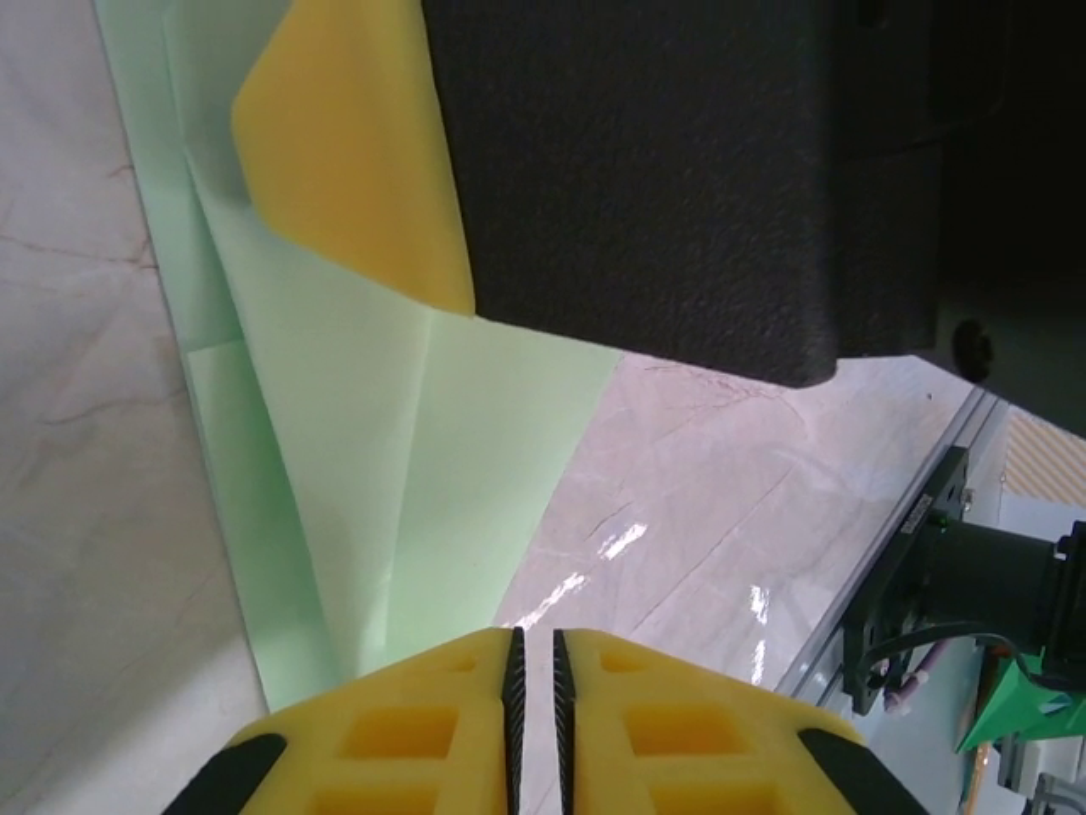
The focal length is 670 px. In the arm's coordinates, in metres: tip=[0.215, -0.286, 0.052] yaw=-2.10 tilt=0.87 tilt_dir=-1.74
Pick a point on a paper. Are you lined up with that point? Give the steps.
Paper: at (340, 442)
Going straight down, the gripper lands at: (383, 587)
Offset right in the image ≈ -0.008 m
Offset up in the image ≈ 0.027 m
Image right, in the arm's axes = (cos(yaw), sin(yaw)) = (cos(-2.10), sin(-2.10)) = (-0.505, -0.863)
Image up, in the arm's axes = (-sin(yaw), cos(yaw)) = (0.863, -0.505)
Move = offset right * image right + offset up * image up = -0.008 * (-0.505, -0.863) + 0.027 * (0.863, -0.505) = (0.027, -0.007) m
New position = tip + move = (0.215, -0.286) + (0.027, -0.007) = (0.242, -0.293) m
Distance to move = sqrt(0.027^2 + (-0.007)^2) = 0.028 m
Lined up (within 0.02 m)? 0.028 >= 0.02, so no
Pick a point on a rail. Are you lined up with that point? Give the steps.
Rail: at (896, 513)
Going straight down, the gripper lands at: (383, 587)
Offset right in the image ≈ 0.334 m
Offset up in the image ≈ -0.074 m (measured in the arm's xy plane; from this camera angle, the point appears above the landing spot)
Image right, in the arm's axes = (cos(yaw), sin(yaw)) = (cos(-2.10), sin(-2.10)) = (-0.505, -0.863)
Image up, in the arm's axes = (-sin(yaw), cos(yaw)) = (0.863, -0.505)
Move = offset right * image right + offset up * image up = 0.334 * (-0.505, -0.863) + (-0.074) * (0.863, -0.505) = (-0.233, -0.251) m
New position = tip + move = (0.215, -0.286) + (-0.233, -0.251) = (-0.018, -0.537) m
Distance to move = sqrt((-0.233)^2 + (-0.251)^2) = 0.342 m
Lined up (within 0.02 m)? 0.342 >= 0.02, so no
